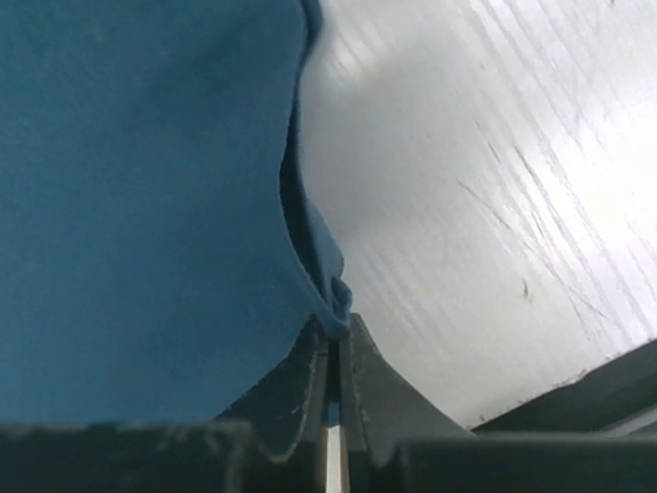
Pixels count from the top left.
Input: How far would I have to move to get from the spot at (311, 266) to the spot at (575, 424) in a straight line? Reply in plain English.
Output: I'd say 4.7 inches.
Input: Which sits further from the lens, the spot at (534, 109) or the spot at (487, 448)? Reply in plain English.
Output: It would be the spot at (534, 109).
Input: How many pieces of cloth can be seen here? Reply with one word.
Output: One
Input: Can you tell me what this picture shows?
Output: A dark gripper is pinching the edge of a blue cloth lying on a pale, scratched surface.
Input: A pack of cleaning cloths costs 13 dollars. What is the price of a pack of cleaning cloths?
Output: 13 dollars
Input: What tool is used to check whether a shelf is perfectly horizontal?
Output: A spirit level
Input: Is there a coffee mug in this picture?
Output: No, there isn't.
